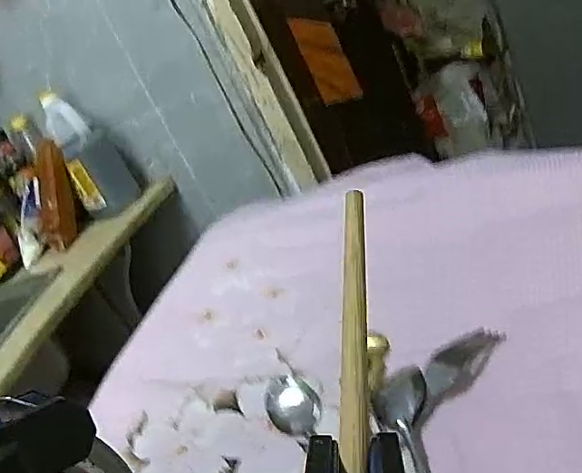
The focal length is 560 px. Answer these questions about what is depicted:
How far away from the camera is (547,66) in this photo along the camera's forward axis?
3.212ft

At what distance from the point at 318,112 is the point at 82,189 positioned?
1.409 feet

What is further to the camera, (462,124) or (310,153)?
(462,124)

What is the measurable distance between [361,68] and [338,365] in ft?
4.420

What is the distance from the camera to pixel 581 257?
1.140ft

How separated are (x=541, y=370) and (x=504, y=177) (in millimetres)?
224

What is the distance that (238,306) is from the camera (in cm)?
48.2

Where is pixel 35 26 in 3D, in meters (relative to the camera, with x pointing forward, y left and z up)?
(0.876, 0.458, 0.385)

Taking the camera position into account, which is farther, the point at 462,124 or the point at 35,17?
the point at 462,124

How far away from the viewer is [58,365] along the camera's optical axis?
84.8 cm

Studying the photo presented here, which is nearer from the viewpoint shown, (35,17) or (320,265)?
(320,265)

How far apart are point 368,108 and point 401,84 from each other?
4.91 inches

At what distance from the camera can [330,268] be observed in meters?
0.466

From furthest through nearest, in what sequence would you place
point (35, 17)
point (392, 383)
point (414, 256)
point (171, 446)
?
point (35, 17), point (414, 256), point (171, 446), point (392, 383)

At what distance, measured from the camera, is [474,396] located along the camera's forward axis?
294 mm

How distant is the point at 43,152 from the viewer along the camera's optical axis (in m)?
0.891

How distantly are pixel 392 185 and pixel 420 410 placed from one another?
0.873ft

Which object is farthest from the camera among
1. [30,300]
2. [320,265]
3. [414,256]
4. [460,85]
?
[460,85]

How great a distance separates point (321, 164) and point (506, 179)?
496 mm

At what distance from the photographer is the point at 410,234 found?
1.493ft

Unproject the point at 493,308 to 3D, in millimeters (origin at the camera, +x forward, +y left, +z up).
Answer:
(347, -133, -46)

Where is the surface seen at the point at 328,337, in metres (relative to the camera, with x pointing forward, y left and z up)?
(0.400, -0.027, -0.073)

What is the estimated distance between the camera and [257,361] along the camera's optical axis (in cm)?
41.7
